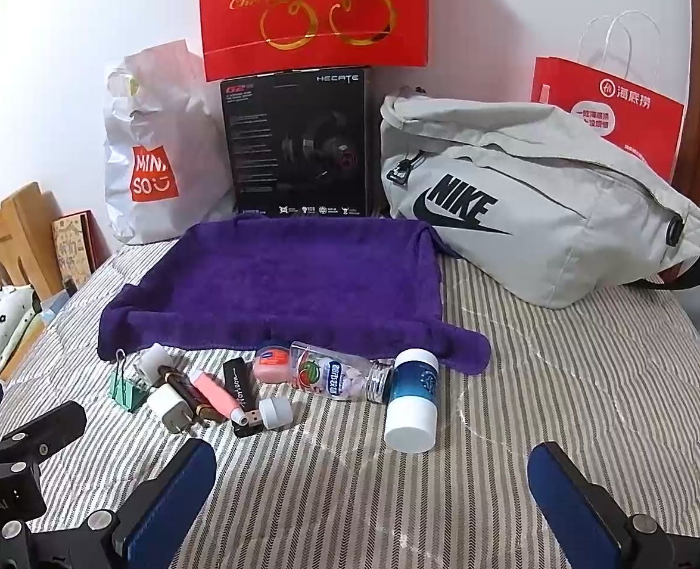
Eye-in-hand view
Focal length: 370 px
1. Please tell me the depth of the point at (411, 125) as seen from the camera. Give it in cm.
41.4
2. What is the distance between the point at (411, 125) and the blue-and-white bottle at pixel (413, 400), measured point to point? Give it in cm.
32.7
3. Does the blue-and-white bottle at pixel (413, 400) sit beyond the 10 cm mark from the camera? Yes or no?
yes
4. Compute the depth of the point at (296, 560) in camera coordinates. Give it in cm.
17.3
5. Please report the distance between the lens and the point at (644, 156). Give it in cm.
38.4
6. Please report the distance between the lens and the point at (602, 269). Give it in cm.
31.3
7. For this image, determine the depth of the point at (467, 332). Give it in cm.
28.3
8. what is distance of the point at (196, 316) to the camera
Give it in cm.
32.4
